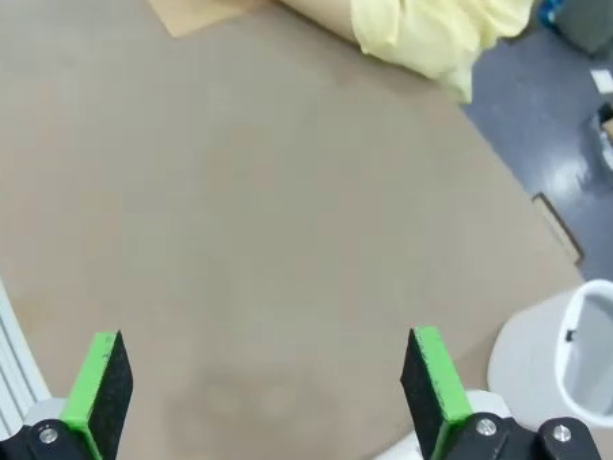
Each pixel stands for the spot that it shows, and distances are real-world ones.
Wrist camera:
- range the point at x=596, y=40 to the point at x=412, y=280: 1983 millimetres
- the point at x=156, y=293 depth value: 494 millimetres
- range to the point at x=412, y=280: 536 millimetres
- the point at x=596, y=40 distance from viewpoint: 1842 millimetres
- camera depth of the point at x=358, y=348: 504 millimetres
- the point at x=259, y=362 distance from viewpoint: 486 millimetres
- the point at x=67, y=49 depth (from camera): 575 millimetres
